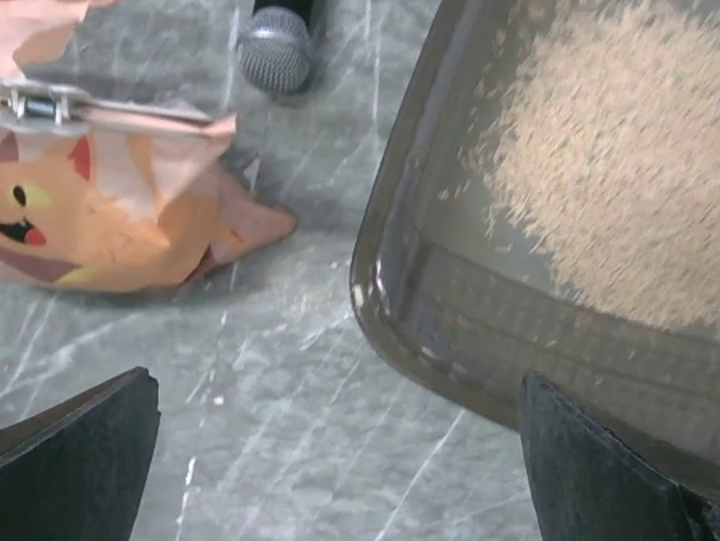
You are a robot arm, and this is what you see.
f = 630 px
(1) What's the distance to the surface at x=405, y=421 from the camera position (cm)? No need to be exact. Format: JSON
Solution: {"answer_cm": 41}
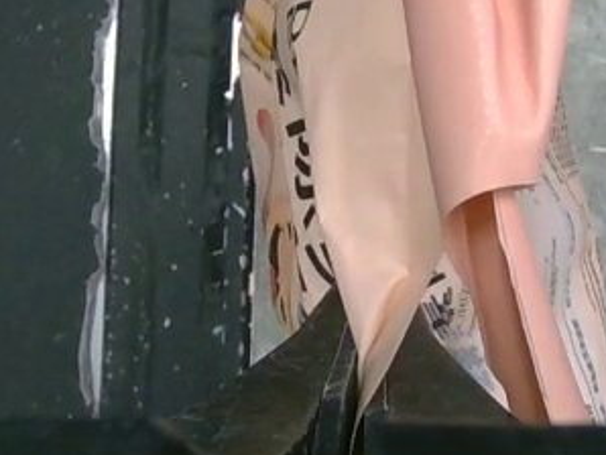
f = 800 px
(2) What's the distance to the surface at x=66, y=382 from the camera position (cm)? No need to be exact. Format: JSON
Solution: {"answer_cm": 36}
